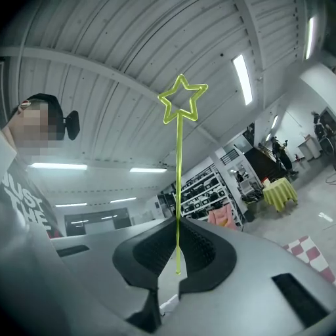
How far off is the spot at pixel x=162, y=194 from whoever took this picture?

It's about 708.5 centimeters away.

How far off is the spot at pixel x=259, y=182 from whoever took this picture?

It's about 345.9 centimeters away.

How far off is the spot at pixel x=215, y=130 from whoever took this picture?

It's about 278.0 centimeters away.

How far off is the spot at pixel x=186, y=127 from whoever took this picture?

It's about 232.9 centimeters away.

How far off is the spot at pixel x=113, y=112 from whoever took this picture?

It's about 145.3 centimeters away.

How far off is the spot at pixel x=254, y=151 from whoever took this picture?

It's about 605.5 centimeters away.

